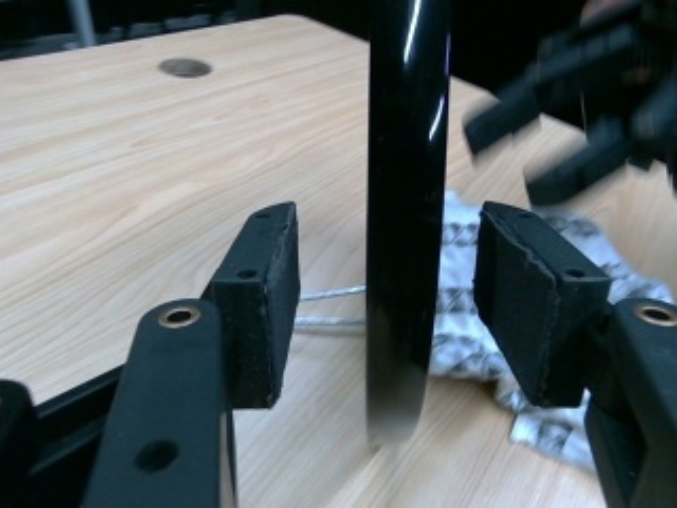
Query: camera-to-spot at column 491, row 348 minus camera-to-spot at column 417, row 75? (in centimeters)
Result: 13.7
Query: depth of the spot at column 519, row 346
(in centimeters)
Result: 8.8
Query: At what distance from the camera does the spot at column 618, row 151 appear? (in centimeters)
Result: 18.7
Query: At what distance from the camera does the spot at column 227, row 221 appear? (in centimeters)
Result: 29.0
